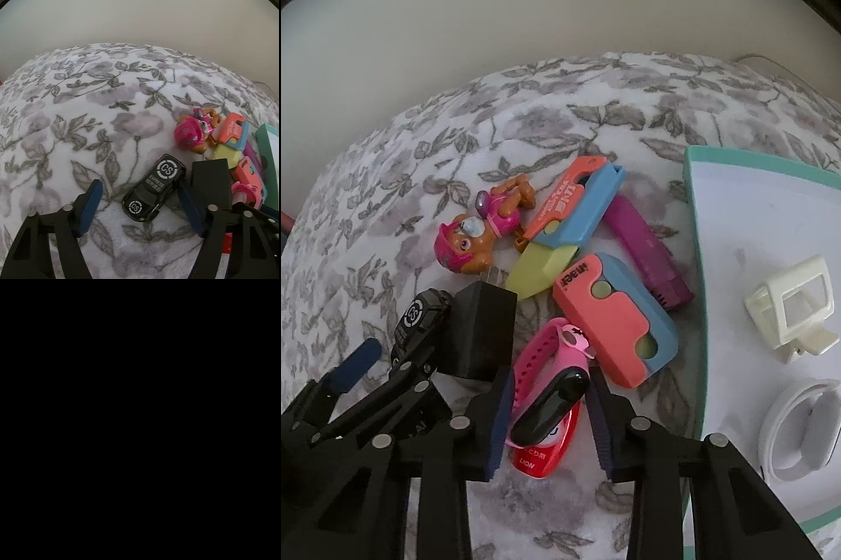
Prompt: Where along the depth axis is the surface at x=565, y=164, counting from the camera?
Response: The camera is 198 mm from the surface at x=565, y=164.

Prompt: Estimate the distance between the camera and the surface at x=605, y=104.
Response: Looks like 216 mm.

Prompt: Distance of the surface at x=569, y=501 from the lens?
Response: I'd estimate 112 mm.

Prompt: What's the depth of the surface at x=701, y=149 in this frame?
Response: Roughly 137 mm.

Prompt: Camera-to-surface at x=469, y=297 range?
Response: 132 mm.

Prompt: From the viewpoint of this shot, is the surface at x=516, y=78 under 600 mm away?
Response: Yes.

